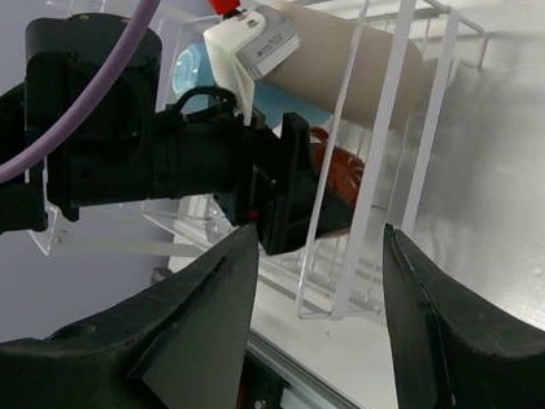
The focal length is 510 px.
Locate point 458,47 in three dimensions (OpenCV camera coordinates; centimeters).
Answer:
(16.8, -14.2, 43.8)

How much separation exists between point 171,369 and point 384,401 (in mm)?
429

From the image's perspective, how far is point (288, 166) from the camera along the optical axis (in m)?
0.34

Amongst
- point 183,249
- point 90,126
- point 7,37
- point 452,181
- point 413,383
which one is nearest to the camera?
point 413,383

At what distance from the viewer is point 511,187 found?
38.2 cm

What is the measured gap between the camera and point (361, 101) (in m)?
0.40

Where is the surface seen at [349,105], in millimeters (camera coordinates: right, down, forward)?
(62, -79, 400)

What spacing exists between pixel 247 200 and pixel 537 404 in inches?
12.91

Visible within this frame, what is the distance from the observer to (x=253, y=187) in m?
0.36

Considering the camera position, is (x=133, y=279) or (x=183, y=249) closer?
(x=183, y=249)

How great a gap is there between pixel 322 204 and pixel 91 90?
0.19 meters

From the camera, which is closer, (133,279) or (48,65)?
(48,65)

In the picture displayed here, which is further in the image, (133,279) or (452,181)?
(133,279)

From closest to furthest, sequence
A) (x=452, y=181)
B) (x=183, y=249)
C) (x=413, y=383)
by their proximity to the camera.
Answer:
(x=413, y=383) < (x=452, y=181) < (x=183, y=249)

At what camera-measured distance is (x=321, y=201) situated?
0.36 metres

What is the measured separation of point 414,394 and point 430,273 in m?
0.03

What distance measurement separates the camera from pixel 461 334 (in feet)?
0.23

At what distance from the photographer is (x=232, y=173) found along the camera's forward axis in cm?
36.1

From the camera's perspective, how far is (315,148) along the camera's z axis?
1.277 ft

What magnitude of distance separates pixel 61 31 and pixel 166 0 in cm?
61.3

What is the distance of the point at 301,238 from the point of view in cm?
37.4

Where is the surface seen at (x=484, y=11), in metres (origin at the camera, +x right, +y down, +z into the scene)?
(0.186, -0.170, 0.419)

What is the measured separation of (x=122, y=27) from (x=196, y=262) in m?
0.22
